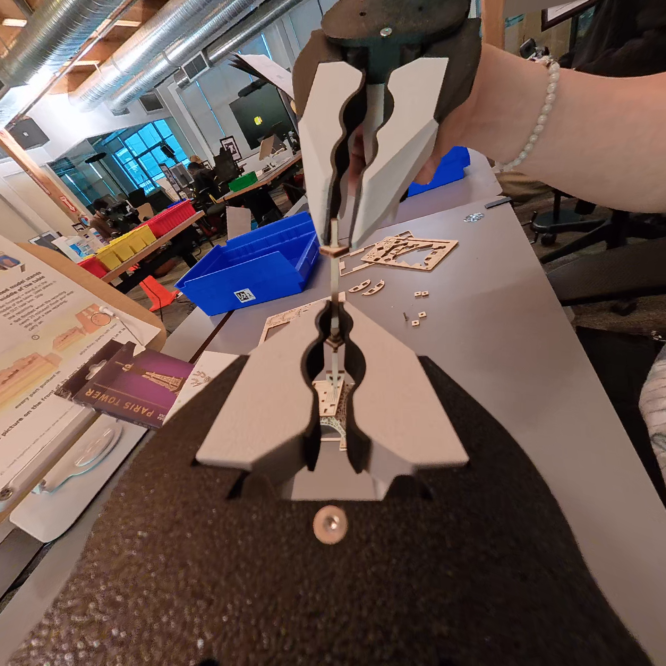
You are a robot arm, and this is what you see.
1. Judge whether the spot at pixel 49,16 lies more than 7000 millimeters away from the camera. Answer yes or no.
No.
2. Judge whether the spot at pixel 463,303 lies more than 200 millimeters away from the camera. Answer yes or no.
Yes.
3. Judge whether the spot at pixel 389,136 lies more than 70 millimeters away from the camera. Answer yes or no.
Yes.
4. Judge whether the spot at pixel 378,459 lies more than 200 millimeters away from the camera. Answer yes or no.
No.
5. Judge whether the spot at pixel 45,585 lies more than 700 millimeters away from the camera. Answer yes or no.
No.
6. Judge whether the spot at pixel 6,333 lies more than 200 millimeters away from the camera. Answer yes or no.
Yes.
